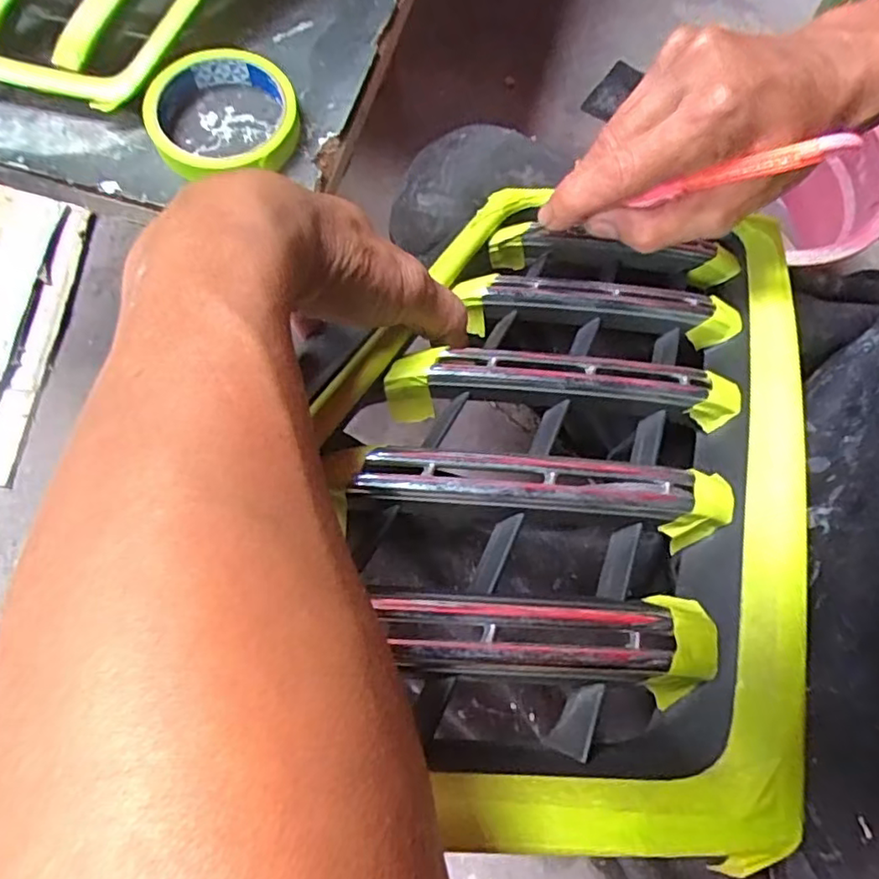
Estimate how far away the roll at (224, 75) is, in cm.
39.2
